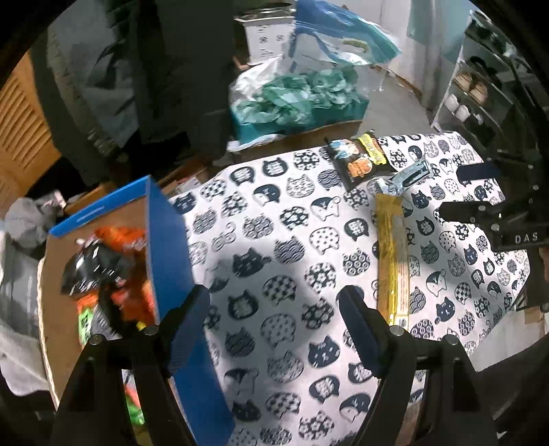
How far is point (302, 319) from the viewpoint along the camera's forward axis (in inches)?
8.92

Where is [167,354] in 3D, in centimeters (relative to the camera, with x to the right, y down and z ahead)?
(-3.9, 4.6, 6.1)

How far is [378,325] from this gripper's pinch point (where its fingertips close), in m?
0.072

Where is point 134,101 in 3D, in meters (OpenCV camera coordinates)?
(-0.343, -0.320, 0.361)

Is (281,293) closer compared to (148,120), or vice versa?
(281,293)

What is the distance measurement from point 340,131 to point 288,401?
0.569m

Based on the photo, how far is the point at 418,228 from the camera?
28.0 centimetres

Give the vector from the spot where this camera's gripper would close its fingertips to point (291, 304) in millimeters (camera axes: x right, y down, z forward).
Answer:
(22, 51, 104)

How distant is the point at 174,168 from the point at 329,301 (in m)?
0.681

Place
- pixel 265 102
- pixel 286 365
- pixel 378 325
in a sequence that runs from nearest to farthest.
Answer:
pixel 378 325, pixel 286 365, pixel 265 102

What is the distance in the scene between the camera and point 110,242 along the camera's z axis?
0.190 meters

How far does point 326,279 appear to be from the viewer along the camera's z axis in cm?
25.2

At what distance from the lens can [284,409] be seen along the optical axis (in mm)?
174

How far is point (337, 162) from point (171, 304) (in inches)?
11.50

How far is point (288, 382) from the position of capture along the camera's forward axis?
19.1 centimetres

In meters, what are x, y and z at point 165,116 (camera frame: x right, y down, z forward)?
(-0.270, -0.289, 0.420)

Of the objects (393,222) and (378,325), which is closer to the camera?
(378,325)

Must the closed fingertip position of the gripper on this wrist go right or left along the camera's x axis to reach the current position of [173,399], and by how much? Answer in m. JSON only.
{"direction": "left", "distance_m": 0.030}

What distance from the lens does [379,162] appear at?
28.2 cm

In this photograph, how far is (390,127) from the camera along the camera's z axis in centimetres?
90.6

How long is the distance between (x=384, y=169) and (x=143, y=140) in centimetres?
56.4

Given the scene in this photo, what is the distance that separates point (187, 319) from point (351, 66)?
49.1 cm

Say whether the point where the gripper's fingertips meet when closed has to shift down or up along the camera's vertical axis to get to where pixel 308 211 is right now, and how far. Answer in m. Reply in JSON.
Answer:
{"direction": "up", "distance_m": 0.063}

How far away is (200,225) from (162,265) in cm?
12.2

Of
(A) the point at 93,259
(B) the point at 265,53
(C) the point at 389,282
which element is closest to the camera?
(A) the point at 93,259

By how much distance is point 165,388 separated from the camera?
1.73 inches

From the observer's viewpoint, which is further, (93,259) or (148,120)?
(148,120)
